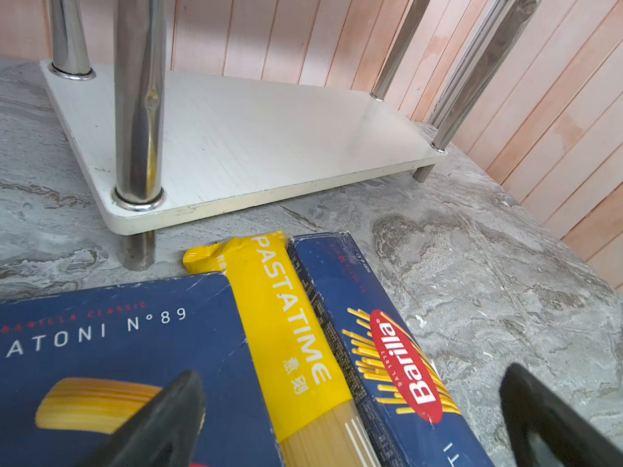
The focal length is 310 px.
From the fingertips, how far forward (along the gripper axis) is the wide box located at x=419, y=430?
0.059 m from the fingertips.
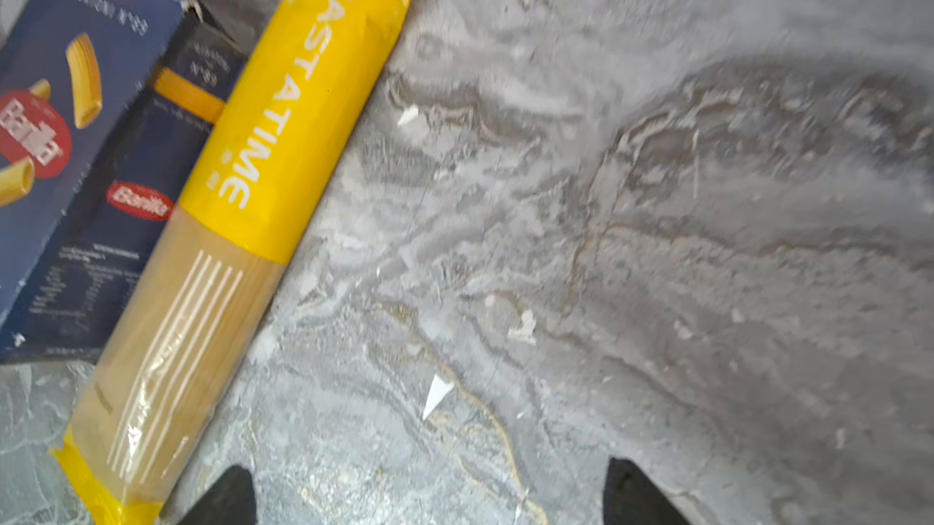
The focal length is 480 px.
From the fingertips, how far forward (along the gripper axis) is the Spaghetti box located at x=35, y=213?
0.157 m from the fingertips.
